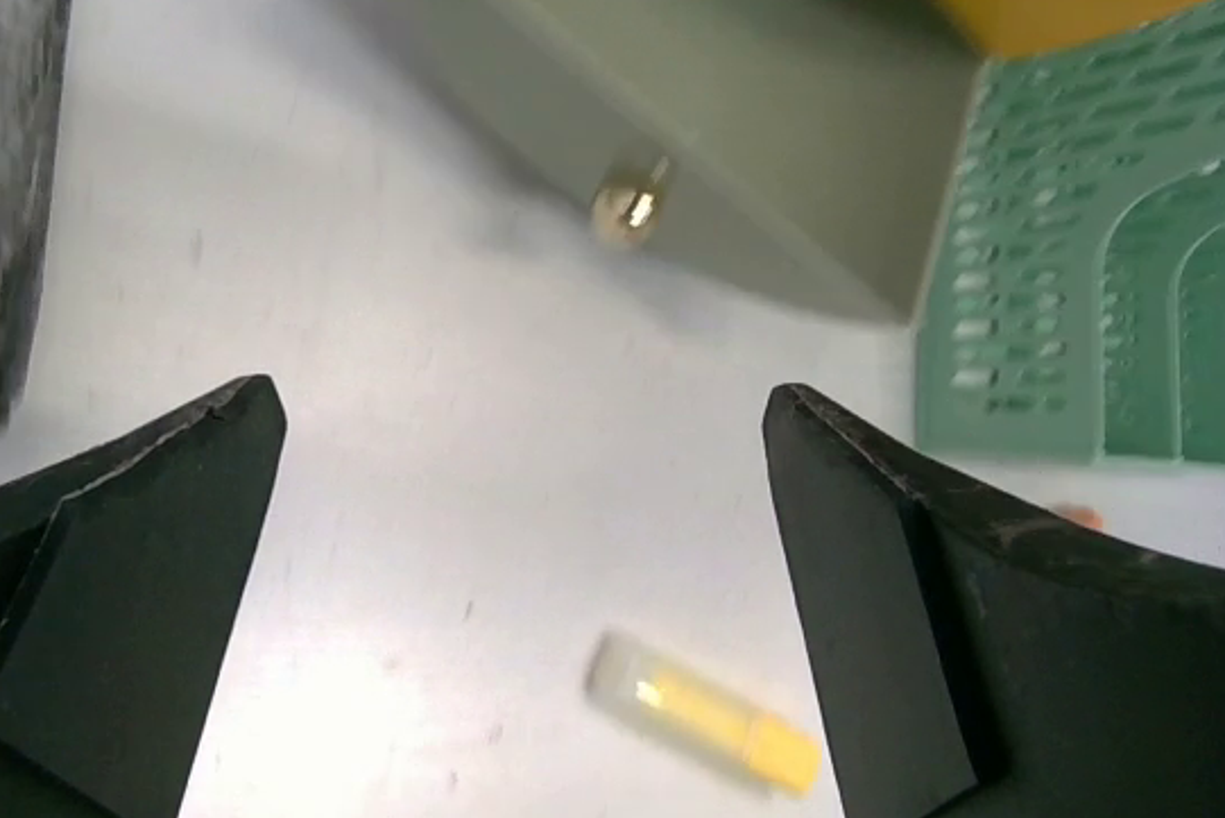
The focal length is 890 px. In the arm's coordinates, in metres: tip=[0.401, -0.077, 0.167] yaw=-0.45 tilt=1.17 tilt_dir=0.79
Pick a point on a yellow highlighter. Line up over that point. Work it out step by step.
Yellow highlighter: pixel (705, 712)
Spot straight below the gripper: (245, 424)
Offset right in the picture ≈ 0.178 m
Offset up in the picture ≈ -0.107 m
Picture right, in the arm's axes = (cos(yaw), sin(yaw)) = (cos(-0.45), sin(-0.45)) = (0.900, -0.435)
Picture up, in the arm's axes = (-sin(yaw), cos(yaw)) = (0.435, 0.900)
Move = offset right × picture right + offset up × picture up = 0.178 × (0.900, -0.435) + (-0.107) × (0.435, 0.900) = (0.114, -0.174) m
New position = tip + move = (0.401, -0.077) + (0.114, -0.174) = (0.515, -0.251) m
Distance to move = √(0.114² + (-0.174)²) = 0.208 m
Already lined up (within 0.02 m)? 0.208 ≥ 0.02, so no
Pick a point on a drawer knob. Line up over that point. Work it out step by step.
Drawer knob: pixel (630, 211)
Spot straight below the gripper: (245, 424)
Offset right in the picture ≈ 0.098 m
Offset up in the picture ≈ 0.067 m
Picture right, in the arm's axes = (cos(yaw), sin(yaw)) = (cos(-0.45), sin(-0.45)) = (0.900, -0.435)
Picture up, in the arm's axes = (-sin(yaw), cos(yaw)) = (0.435, 0.900)
Move = offset right × picture right + offset up × picture up = 0.098 × (0.900, -0.435) + 0.067 × (0.435, 0.900) = (0.117, 0.018) m
New position = tip + move = (0.401, -0.077) + (0.117, 0.018) = (0.518, -0.059) m
Distance to move = √(0.117² + 0.018²) = 0.118 m
Already lined up (within 0.02 m)? 0.118 ≥ 0.02, so no
